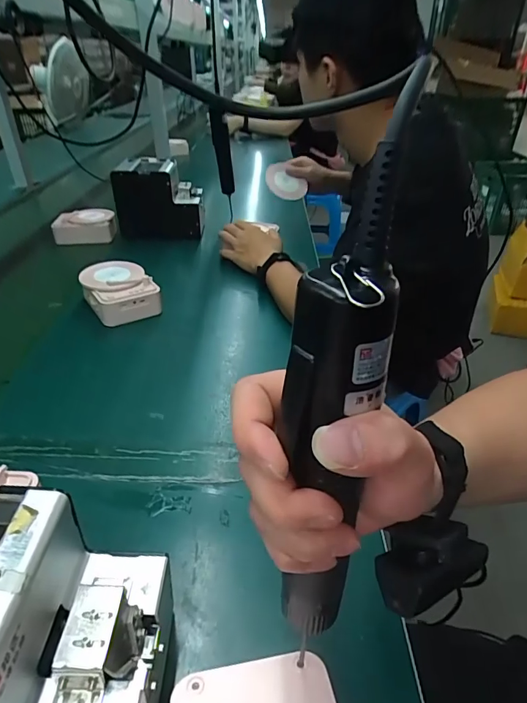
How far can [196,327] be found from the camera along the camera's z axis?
70.4 centimetres

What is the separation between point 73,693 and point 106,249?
3.020 feet

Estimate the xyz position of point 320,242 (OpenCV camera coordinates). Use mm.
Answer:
(375, -715, 2875)

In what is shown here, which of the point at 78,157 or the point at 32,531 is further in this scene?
the point at 78,157

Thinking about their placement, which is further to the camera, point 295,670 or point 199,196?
point 199,196

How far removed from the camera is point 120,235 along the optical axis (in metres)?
1.00

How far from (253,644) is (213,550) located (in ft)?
0.27

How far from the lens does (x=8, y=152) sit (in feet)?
4.26

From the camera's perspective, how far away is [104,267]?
0.73 meters

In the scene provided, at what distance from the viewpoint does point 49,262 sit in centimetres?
100.4

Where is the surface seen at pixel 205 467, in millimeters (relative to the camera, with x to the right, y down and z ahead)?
(-61, 123, 459)

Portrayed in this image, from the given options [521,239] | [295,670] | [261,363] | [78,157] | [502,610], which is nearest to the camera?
[295,670]

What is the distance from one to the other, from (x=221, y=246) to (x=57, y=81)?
1.85 m

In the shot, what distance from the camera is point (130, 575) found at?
0.929ft

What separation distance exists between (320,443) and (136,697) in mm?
196

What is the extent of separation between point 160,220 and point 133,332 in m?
0.39

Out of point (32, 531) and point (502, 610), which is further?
point (502, 610)

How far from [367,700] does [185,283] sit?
2.218 ft

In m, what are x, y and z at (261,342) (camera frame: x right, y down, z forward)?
(-0.004, -0.013, 0.655)

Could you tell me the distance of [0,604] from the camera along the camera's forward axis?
20.5cm

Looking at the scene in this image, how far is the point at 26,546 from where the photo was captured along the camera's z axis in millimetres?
228

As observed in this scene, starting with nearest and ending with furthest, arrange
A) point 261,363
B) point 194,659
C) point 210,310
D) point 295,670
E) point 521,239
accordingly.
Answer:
1. point 295,670
2. point 194,659
3. point 261,363
4. point 210,310
5. point 521,239

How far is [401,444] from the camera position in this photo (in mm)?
156
